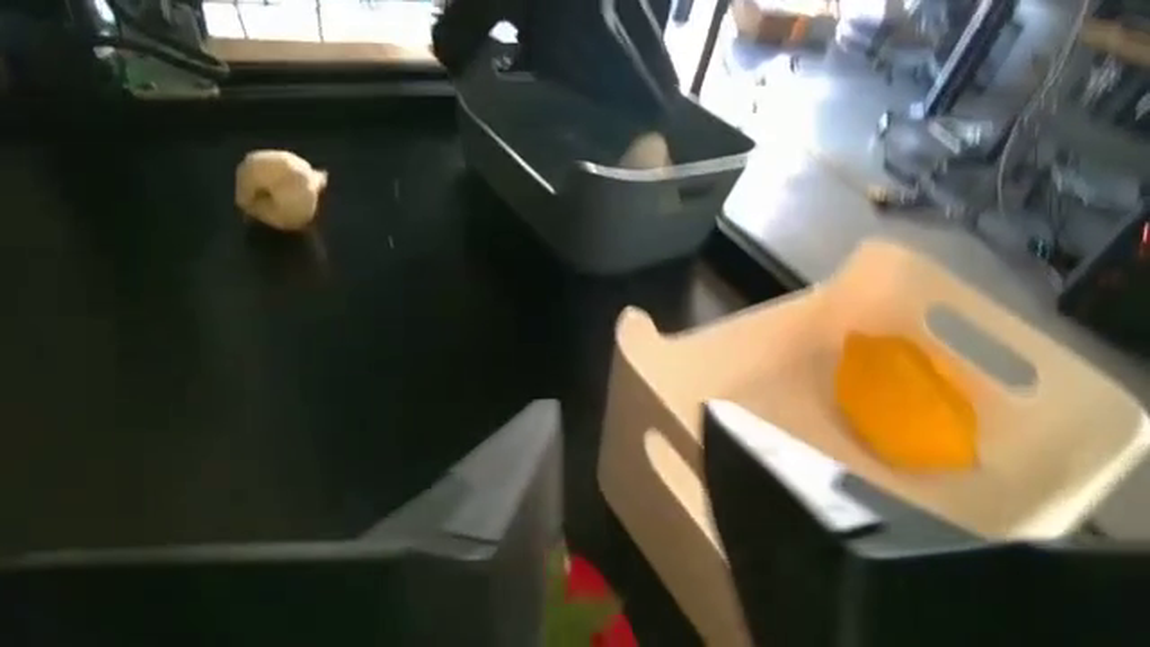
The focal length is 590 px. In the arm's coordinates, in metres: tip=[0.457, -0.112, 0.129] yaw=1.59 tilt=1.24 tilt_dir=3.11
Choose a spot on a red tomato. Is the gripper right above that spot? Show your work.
Red tomato: pixel (588, 617)
Going straight down, the gripper lands at: (578, 602)
Gap right in the picture ≈ 0.002 m
Gap up in the picture ≈ -0.004 m
Picture right, in the arm's axes = (cos(yaw), sin(yaw)) = (cos(1.59), sin(1.59)) = (-0.019, 1.000)
Picture up, in the arm's axes = (-sin(yaw), cos(yaw)) = (-1.000, -0.019)
Move = gap right × picture right + gap up × picture up = 0.002 × (-0.019, 1.000) + (-0.004) × (-1.000, -0.019) = (0.004, 0.002) m
New position = tip + move = (0.457, -0.112) + (0.004, 0.002) = (0.461, -0.110) m
Distance to move = √(0.004² + 0.002²) = 0.004 m
Lined up (within 0.02 m)? 0.004 < 0.02, so yes
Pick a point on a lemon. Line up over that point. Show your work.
Lemon: pixel (908, 405)
Going straight down, the gripper lands at: (578, 602)
Gap right in the picture ≈ 0.152 m
Gap up in the picture ≈ 0.108 m
Picture right, in the arm's axes = (cos(yaw), sin(yaw)) = (cos(1.59), sin(1.59)) = (-0.019, 1.000)
Picture up, in the arm's axes = (-sin(yaw), cos(yaw)) = (-1.000, -0.019)
Move = gap right × picture right + gap up × picture up = 0.152 × (-0.019, 1.000) + 0.108 × (-1.000, -0.019) = (-0.111, 0.150) m
New position = tip + move = (0.457, -0.112) + (-0.111, 0.150) = (0.346, 0.038) m
Distance to move = √((-0.111)² + 0.150²) = 0.187 m
Already lined up (within 0.02 m)? 0.187 ≥ 0.02, so no
